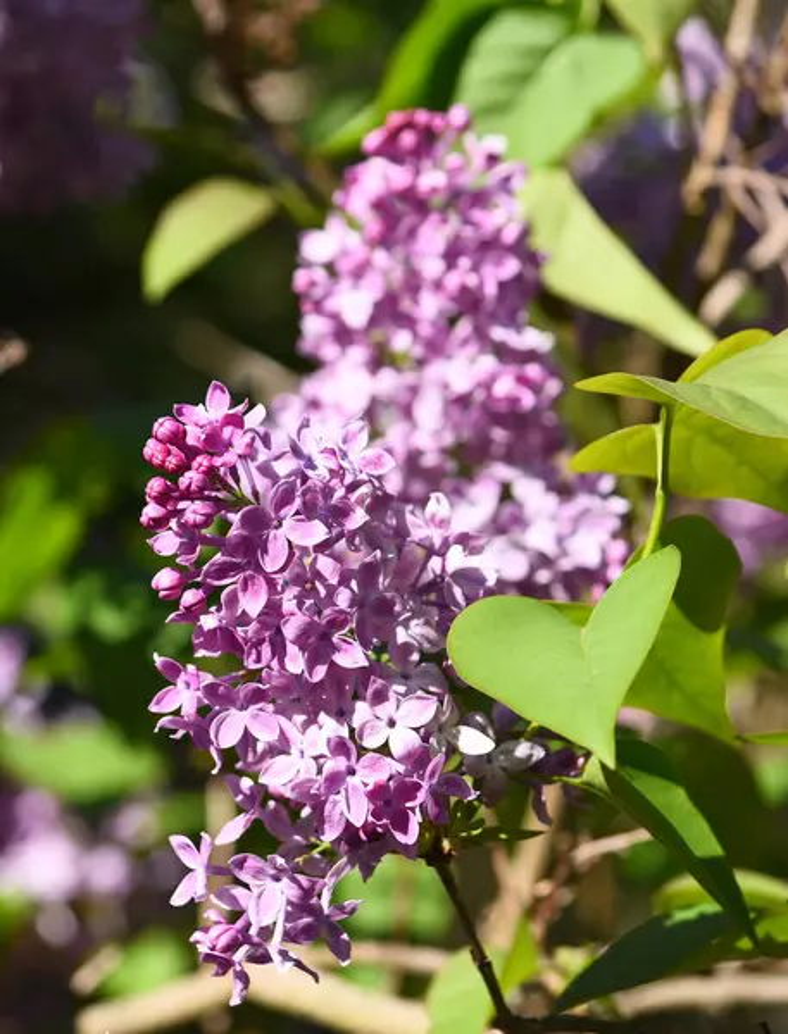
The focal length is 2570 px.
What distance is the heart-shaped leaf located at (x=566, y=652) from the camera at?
0.630 meters.
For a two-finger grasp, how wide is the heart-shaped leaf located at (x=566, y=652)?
0.050 meters.
